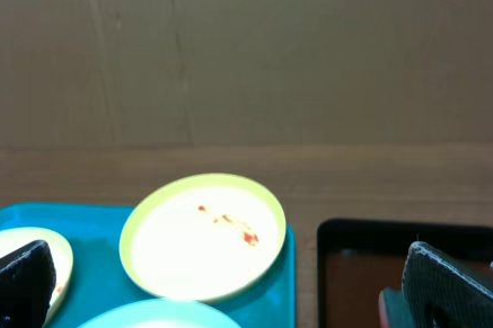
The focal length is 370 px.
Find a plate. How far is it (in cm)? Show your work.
Location: (203, 230)
Opposite edges: (121, 237), (284, 237)
Apparent span = 284 - 121 = 163 px
Real span ~ 18.7 cm
Depth = focal length * real span / apparent span = 370 * 18.7 / 163 = 42.4 cm
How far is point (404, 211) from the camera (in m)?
0.457
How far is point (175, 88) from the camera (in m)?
0.646
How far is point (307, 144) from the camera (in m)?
0.644
